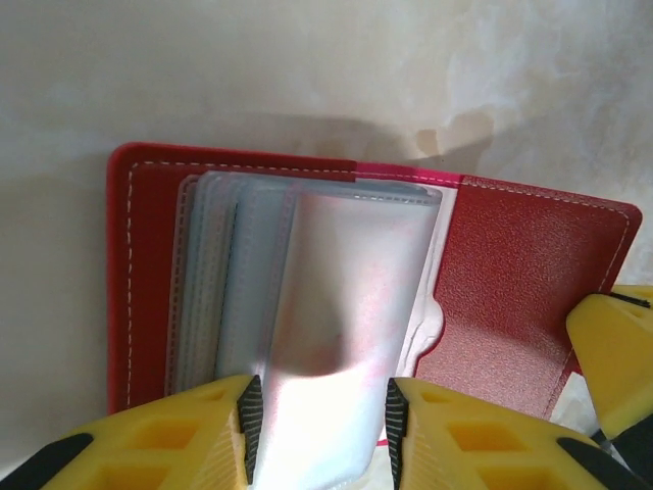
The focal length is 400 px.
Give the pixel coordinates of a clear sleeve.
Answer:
(337, 296)

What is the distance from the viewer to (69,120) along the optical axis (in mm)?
68

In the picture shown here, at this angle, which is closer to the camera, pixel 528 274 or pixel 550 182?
pixel 528 274

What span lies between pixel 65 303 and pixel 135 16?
0.178ft

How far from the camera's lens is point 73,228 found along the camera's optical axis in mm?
74

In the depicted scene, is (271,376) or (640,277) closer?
(271,376)

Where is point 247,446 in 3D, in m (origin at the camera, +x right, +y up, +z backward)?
(-0.015, -0.042, -0.084)

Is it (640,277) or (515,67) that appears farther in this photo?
(640,277)

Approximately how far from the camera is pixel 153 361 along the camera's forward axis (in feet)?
0.276

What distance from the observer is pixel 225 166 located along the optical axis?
0.267ft

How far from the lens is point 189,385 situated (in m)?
0.088

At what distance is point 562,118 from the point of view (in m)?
0.166

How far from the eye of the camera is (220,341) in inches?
3.40

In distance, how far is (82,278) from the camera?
0.077m

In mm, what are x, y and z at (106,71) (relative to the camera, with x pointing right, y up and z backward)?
(-37, 31, -69)

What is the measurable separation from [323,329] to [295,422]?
0.086 feet

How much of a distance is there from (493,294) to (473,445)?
0.073m

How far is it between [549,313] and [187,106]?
0.131 m
